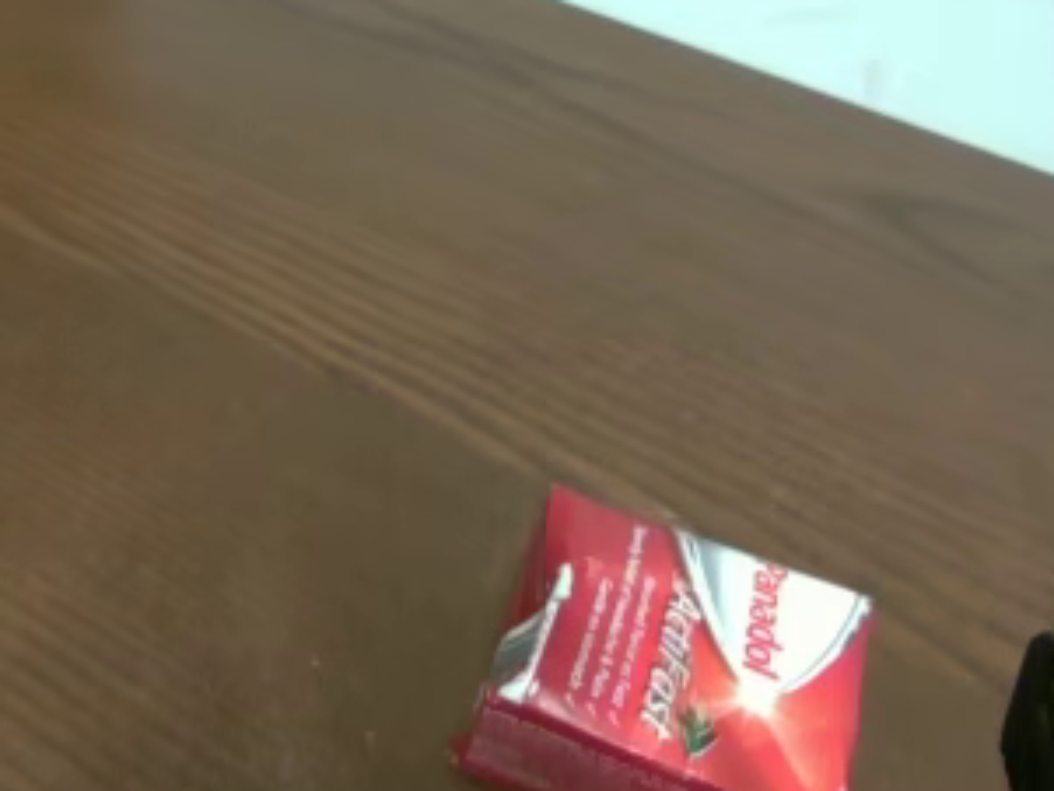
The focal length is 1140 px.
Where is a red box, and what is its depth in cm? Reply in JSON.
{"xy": [670, 698], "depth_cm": 24.8}
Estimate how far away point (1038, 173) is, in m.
0.560
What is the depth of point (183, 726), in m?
0.262
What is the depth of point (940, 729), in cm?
29.3
